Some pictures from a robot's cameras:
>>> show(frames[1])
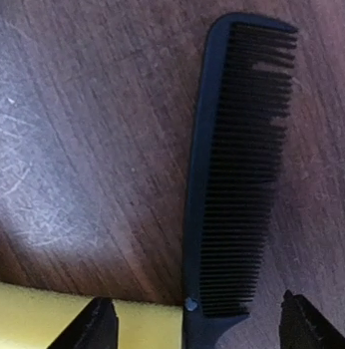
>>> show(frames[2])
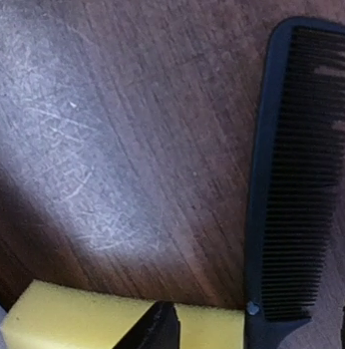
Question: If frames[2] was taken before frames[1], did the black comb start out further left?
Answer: no

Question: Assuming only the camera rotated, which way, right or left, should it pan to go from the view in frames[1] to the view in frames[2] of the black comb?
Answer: left

